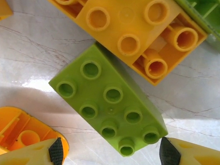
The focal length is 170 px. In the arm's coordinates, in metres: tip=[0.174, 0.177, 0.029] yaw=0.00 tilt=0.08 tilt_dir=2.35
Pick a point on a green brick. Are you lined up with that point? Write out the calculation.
Green brick: at (110, 109)
Spot straight below the gripper: (111, 143)
Offset right in the image ≈ 0.000 m
Offset up in the image ≈ 0.024 m
Image right, in the arm's axes = (cos(yaw), sin(yaw)) = (cos(0.00), sin(0.00)) = (1.000, 0.000)
Image up, in the arm's axes = (-sin(yaw), cos(yaw)) = (0.000, 1.000)
Move = offset right * image right + offset up * image up = 0.000 * (1.000, 0.000) + 0.024 * (0.000, 1.000) = (0.000, 0.024) m
New position = tip + move = (0.174, 0.177) + (0.000, 0.024) = (0.174, 0.201) m
Distance to move = sqrt(0.000^2 + 0.024^2) = 0.024 m
Lined up (within 0.02 m)? 0.024 >= 0.02, so no
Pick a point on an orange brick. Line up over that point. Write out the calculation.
Orange brick: at (126, 25)
Spot straight below the gripper: (111, 143)
Offset right in the image ≈ 0.007 m
Offset up in the image ≈ 0.065 m
Image right, in the arm's axes = (cos(yaw), sin(yaw)) = (cos(0.00), sin(0.00)) = (1.000, 0.000)
Image up, in the arm's axes = (-sin(yaw), cos(yaw)) = (0.000, 1.000)
Move = offset right * image right + offset up * image up = 0.007 * (1.000, 0.000) + 0.065 * (0.000, 1.000) = (0.007, 0.065) m
New position = tip + move = (0.174, 0.177) + (0.007, 0.065) = (0.181, 0.242) m
Distance to move = sqrt(0.007^2 + 0.065^2) = 0.065 m
Lined up already (within 0.02 m)? 0.065 >= 0.02, so no
